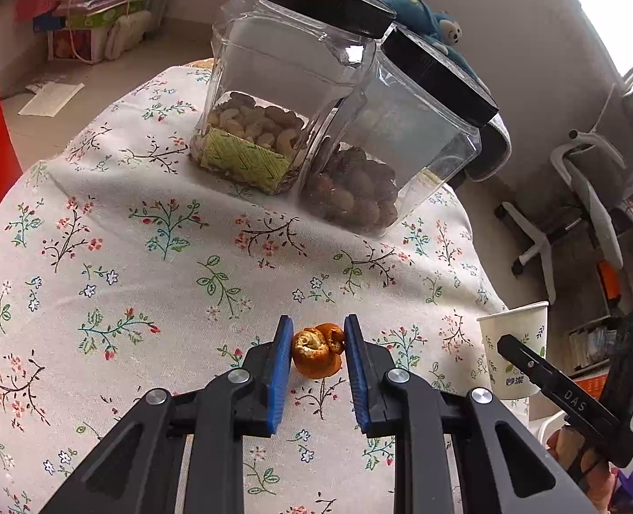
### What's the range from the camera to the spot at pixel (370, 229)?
Relative to the camera, the spot at pixel (370, 229) sits at a depth of 24.2 centimeters.

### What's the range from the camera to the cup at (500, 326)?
Relative to the camera, the cup at (500, 326) sits at a depth of 19.3 centimeters.

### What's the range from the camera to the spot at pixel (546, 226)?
Relative to the camera, the spot at pixel (546, 226) sits at a depth of 102.7 centimeters.

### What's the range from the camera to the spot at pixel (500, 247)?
Relative to the camera, the spot at pixel (500, 247) sits at a depth of 96.4 centimeters.

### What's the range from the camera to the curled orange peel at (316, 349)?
Relative to the camera, the curled orange peel at (316, 349) sits at a depth of 11.3 centimeters.

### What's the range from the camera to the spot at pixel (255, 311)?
Relative to the camera, the spot at pixel (255, 311) sits at a depth of 17.1 centimeters.

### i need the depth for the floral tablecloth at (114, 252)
The estimated depth of the floral tablecloth at (114, 252) from the camera is 14.4 centimeters.

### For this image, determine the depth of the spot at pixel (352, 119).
Along the camera's viewing axis, the spot at pixel (352, 119) is 15.9 centimeters out.

